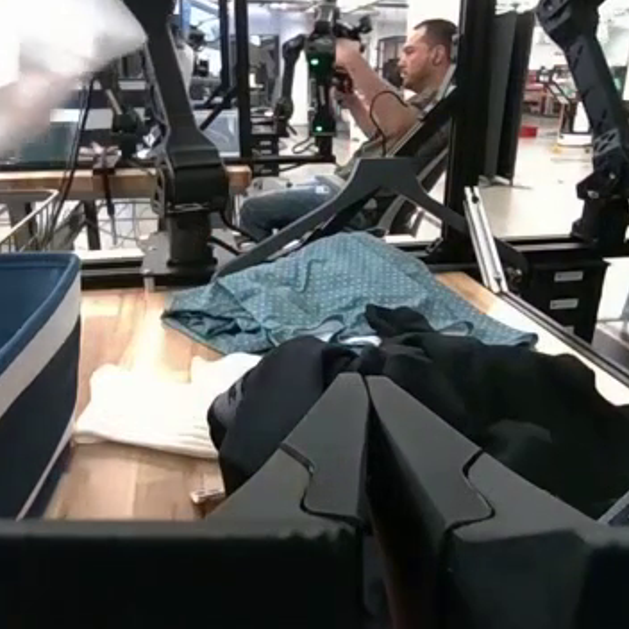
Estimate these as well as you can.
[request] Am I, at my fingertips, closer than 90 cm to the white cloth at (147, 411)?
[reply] yes
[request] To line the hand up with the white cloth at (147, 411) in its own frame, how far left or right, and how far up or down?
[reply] left 15.4 cm, down 19.6 cm
